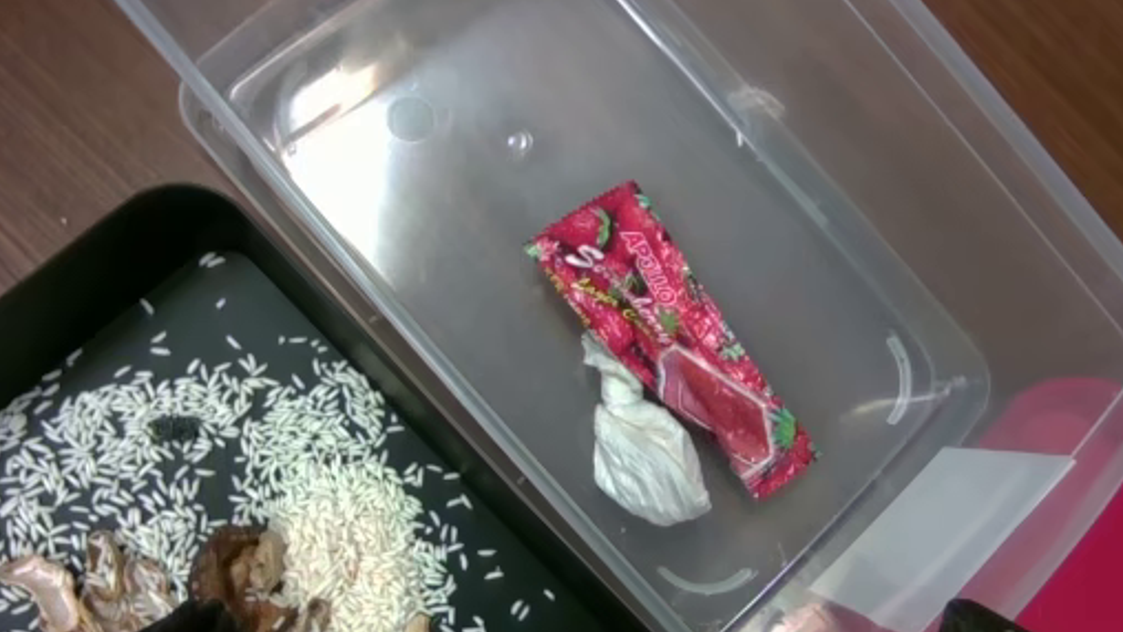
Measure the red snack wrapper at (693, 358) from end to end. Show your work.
Real size ≈ 13.4 cm
Opposite edges: (575, 211), (790, 477)
Apparent size = √((790 − 575)² + (477 − 211)²) = 342 px
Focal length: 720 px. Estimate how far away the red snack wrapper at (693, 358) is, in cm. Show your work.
Distance = focal length × real size / apparent size = 720 × 13.4 / 342 = 28.2 cm
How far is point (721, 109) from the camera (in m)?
0.32
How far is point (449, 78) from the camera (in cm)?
29.8
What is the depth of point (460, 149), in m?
0.29
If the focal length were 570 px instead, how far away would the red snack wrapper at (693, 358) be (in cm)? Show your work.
Distance = focal length × real size / apparent size = 570 × 13.4 / 342 = 22.3 cm
